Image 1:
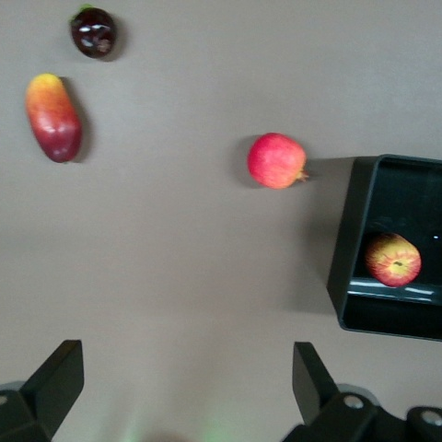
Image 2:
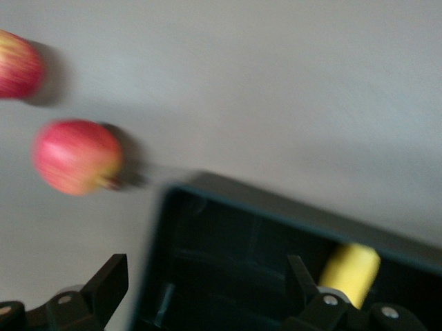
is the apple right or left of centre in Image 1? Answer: right
